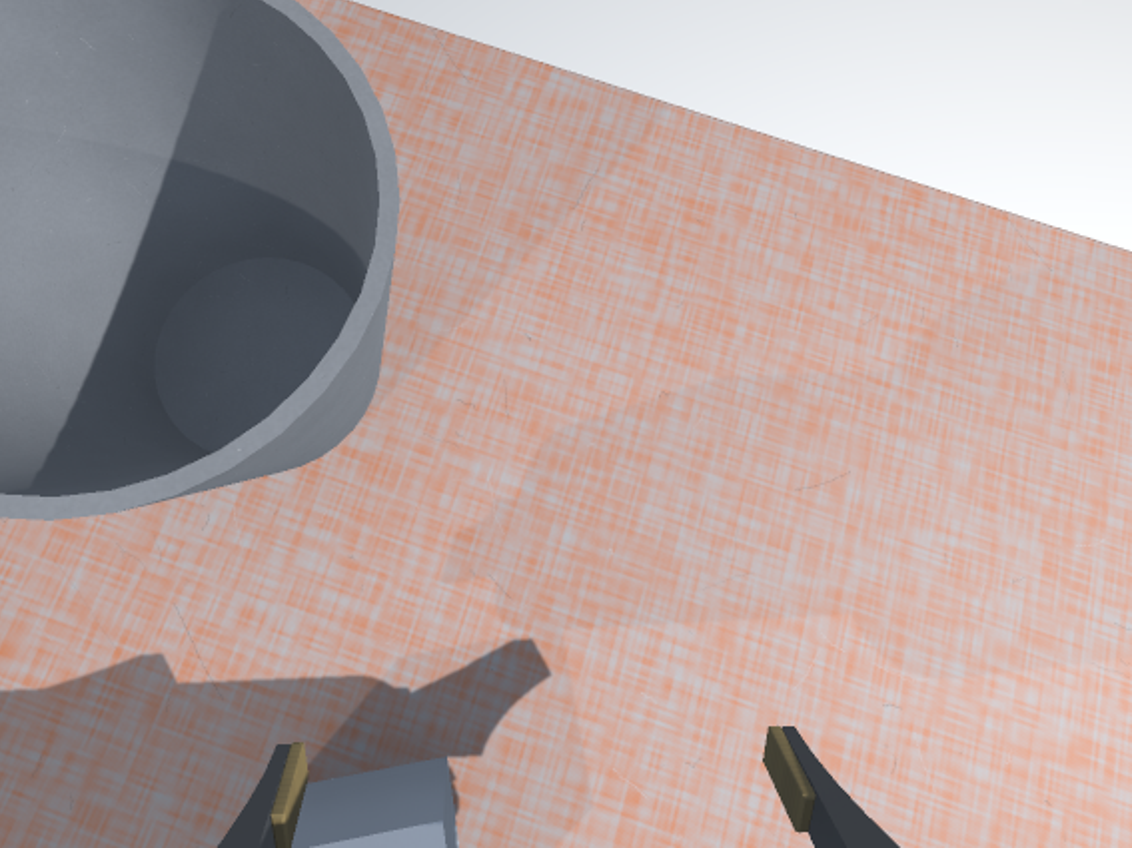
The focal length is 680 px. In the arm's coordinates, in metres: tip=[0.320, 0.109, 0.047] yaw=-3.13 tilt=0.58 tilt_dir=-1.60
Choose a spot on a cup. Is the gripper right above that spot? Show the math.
Cup: pixel (112, 236)
Going straight down, the gripper lands at: (519, 696)
Error right in the picture ≈ -0.093 m
Error up in the picture ≈ 0.109 m
Picture right, in the arm's axes = (cos(yaw), sin(yaw)) = (cos(-3.13), sin(-3.13)) = (-1.000, -0.012)
Picture up, in the arm's axes = (-sin(yaw), cos(yaw)) = (0.012, -1.000)
Move = error right × picture right + error up × picture up = -0.093 × (-1.000, -0.012) + 0.109 × (0.012, -1.000) = (0.094, -0.108) m
Target = tip + move = (0.320, 0.109) + (0.094, -0.108) = (0.414, 0.001) m
Length of the move = √(0.094² + (-0.108)²) = 0.143 m
Lined up (within 0.02 m)? 0.143 ≥ 0.02, so no
